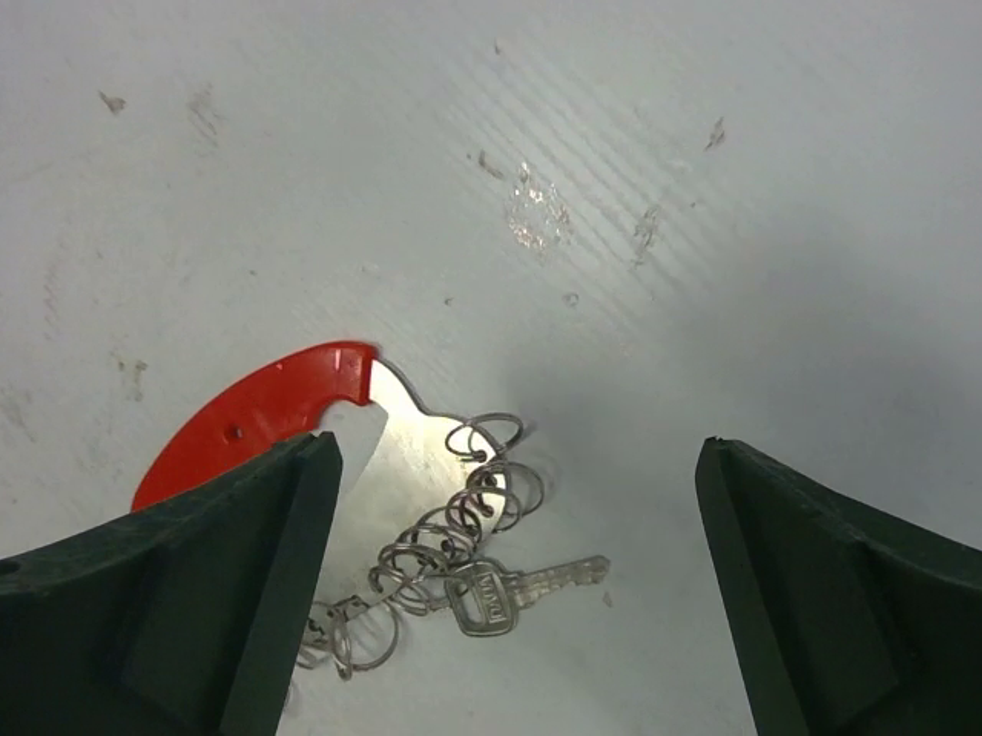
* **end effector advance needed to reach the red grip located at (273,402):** 54 mm
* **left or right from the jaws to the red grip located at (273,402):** left
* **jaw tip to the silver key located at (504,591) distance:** 83 mm
